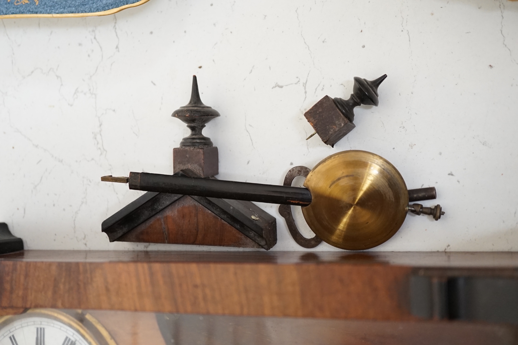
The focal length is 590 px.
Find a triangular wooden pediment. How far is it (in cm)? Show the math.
Location: (188, 227)
Opposite edges: (117, 238), (260, 246)
Size in pixels = sqrt((260 - 117)^2 + (246 - 238)^2) = 143 px
Real size: about 12.1 cm
Depth = focal length * real size / size in pixels = 590 * 12.1 / 143 = 49.9 cm
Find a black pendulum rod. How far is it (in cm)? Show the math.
Location: (233, 187)
Opposite edges: (101, 180), (432, 198)
Size in pixels = sqrt((432 - 101)^2 + (198 - 180)^2) = 331 px
Real size: about 25.4 cm
Depth = focal length * real size / size in pixels = 590 * 25.4 / 331 = 45.3 cm
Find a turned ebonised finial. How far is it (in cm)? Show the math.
Location: (341, 111)
Opposite edges: (308, 137), (386, 74)
Size in pixels = sqrt((386 - 308)^2 + (137 - 74)^2) = 100 px
Real size: about 7.9 cm
Depth = focal length * real size / size in pixels = 590 * 7.9 / 100 = 46.6 cm
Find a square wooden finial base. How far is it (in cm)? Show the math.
Location: (328, 121)
Opposite edges: (315, 104), (342, 137)
Size in pixels = sqrt((342 - 315)^2 + (137 - 104)^2) = 43 px
Real size: about 3.4 cm
Depth = focal length * real size / size in pixels = 590 * 3.4 / 43 = 46.7 cm
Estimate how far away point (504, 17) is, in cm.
45.8
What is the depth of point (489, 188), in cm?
46.7
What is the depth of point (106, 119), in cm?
53.3
